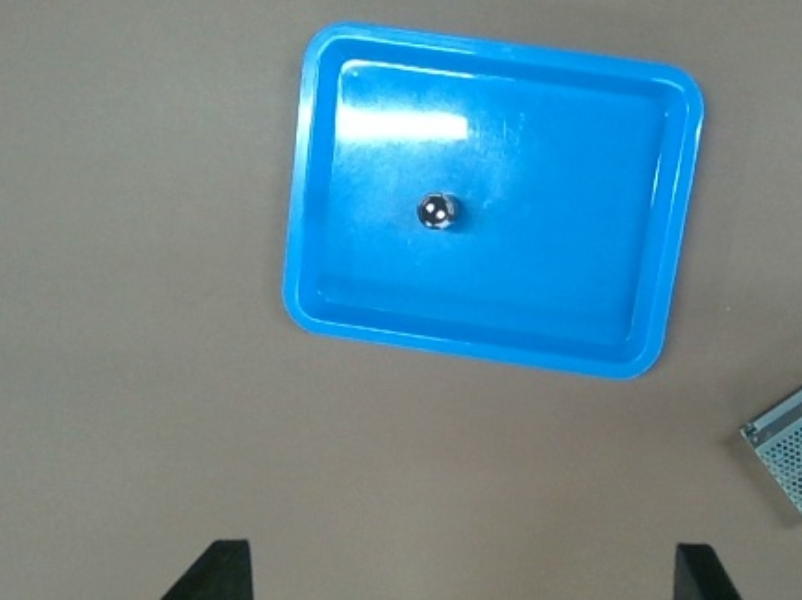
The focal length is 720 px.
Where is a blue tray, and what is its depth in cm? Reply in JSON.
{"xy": [558, 154], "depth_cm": 62.3}
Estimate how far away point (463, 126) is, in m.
0.623
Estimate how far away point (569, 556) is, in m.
0.683
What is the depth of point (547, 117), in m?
0.618
